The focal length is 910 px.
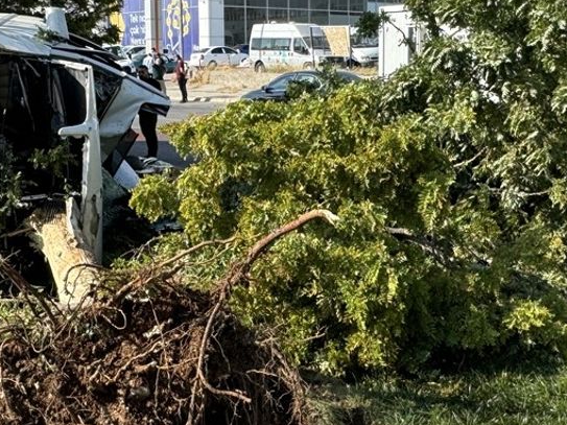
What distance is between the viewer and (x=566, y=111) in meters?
7.09

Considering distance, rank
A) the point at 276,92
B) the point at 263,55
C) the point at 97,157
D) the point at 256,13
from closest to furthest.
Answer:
the point at 97,157
the point at 276,92
the point at 263,55
the point at 256,13

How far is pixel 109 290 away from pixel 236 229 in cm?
110

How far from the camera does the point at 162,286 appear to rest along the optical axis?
4727mm

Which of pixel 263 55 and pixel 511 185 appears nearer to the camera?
pixel 511 185

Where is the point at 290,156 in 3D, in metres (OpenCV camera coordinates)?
(0.05, -0.35, 5.63)

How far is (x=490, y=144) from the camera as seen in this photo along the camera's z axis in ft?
25.0

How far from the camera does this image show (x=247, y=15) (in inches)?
2410

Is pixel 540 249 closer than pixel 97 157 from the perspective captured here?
Yes

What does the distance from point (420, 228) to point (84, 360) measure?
2.22 m

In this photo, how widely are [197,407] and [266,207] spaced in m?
1.46

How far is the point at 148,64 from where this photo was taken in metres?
27.0

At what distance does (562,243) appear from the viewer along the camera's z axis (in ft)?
23.2

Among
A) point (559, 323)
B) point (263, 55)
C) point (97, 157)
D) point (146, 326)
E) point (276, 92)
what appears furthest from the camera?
point (263, 55)

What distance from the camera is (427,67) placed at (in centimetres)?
775

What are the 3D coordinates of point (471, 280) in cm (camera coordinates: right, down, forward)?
(116, 42, 553)

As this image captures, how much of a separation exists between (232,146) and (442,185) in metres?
1.32

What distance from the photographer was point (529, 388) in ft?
17.0

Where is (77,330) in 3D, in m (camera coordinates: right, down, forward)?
(-1.03, 0.59, 4.60)

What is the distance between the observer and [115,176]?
9.42m

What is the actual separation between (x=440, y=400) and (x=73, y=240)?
3.10 m

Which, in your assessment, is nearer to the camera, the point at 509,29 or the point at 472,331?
the point at 472,331

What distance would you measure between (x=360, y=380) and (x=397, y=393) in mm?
284
